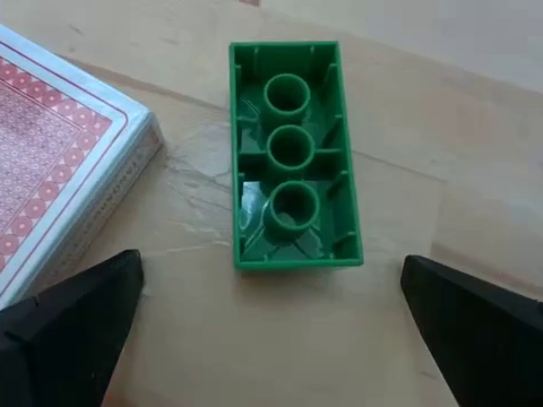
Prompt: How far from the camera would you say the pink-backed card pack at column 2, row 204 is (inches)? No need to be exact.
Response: 3

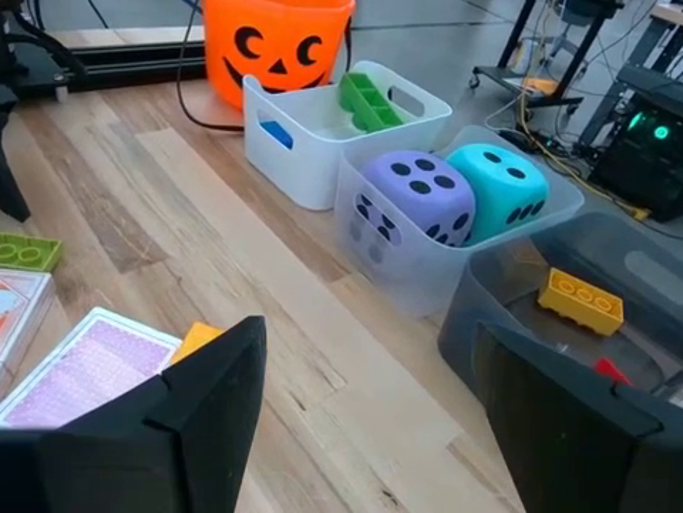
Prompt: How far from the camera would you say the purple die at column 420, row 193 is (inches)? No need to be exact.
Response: 14

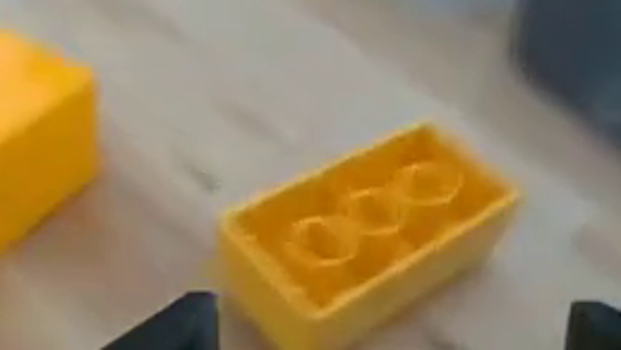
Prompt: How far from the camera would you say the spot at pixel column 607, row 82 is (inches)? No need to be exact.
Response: 9

